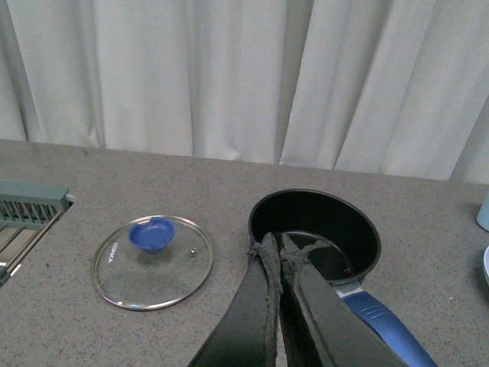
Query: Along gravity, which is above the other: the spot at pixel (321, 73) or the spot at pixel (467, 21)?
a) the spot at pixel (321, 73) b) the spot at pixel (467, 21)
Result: b)
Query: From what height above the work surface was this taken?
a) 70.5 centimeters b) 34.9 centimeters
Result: b)
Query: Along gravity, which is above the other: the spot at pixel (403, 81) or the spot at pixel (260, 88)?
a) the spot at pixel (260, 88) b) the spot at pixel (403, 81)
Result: b)
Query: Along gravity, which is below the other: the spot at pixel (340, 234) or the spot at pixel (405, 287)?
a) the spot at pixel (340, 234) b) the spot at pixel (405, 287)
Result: b)
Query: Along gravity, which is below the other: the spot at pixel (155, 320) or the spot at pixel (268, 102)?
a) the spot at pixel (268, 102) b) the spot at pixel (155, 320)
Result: b)
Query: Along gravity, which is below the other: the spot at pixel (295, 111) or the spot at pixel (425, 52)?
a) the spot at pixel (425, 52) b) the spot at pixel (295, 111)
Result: b)
